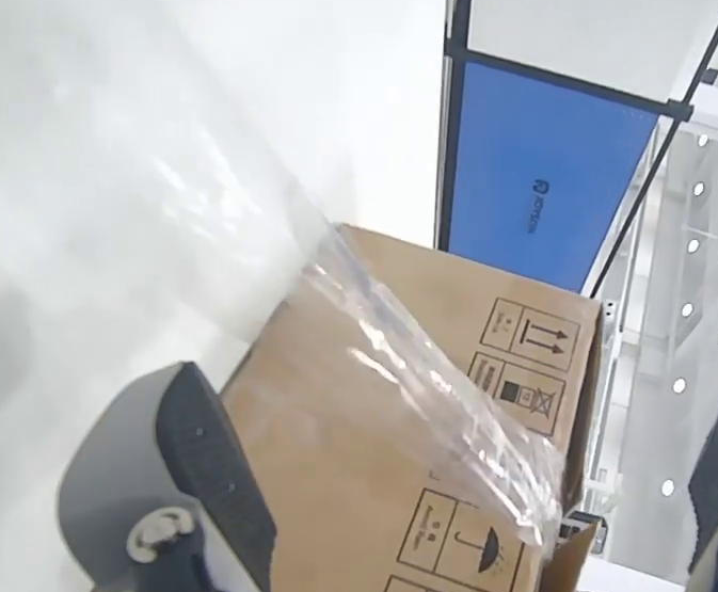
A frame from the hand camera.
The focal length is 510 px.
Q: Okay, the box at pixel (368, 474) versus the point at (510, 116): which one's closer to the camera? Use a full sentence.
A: Of the box at pixel (368, 474) and the point at (510, 116), the one in front from the camera's view is the box at pixel (368, 474).
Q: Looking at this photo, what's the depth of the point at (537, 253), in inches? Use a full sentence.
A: In camera coordinates, the point at (537, 253) has a depth of 123.2 in.
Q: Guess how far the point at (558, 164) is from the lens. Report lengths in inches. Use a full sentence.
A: Looking through the camera, the point at (558, 164) is about 103.3 in away.
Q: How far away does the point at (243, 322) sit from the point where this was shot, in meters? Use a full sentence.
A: From where the picture was taken, the point at (243, 322) is about 0.254 m away.
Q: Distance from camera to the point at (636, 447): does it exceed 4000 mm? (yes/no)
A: Yes.
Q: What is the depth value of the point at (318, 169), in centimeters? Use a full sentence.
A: Seen from the camera, the point at (318, 169) lies at a depth of 28.3 cm.
